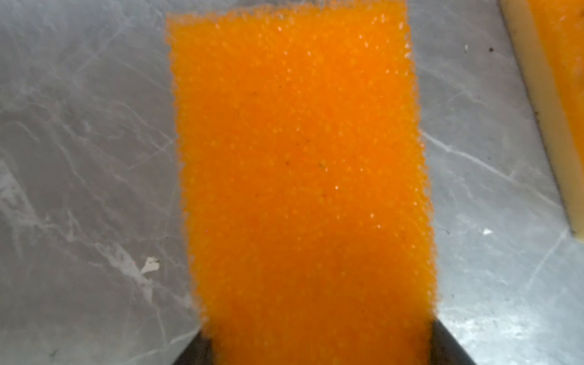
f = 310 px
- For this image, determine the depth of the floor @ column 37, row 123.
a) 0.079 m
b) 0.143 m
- b) 0.143 m
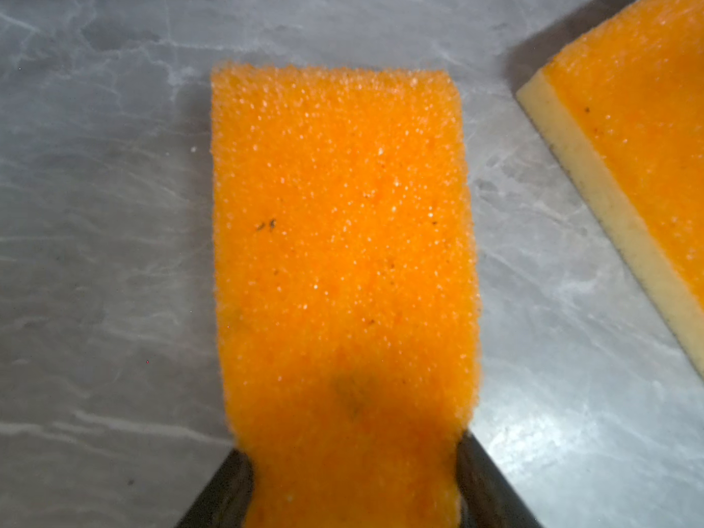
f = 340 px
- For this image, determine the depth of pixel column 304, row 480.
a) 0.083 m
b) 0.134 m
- a) 0.083 m
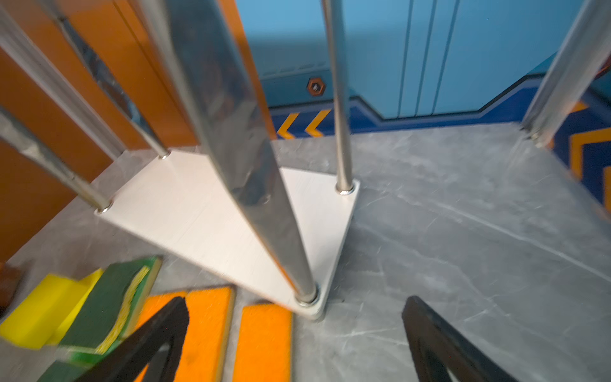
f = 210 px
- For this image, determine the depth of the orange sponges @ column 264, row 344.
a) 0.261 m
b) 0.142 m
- a) 0.261 m
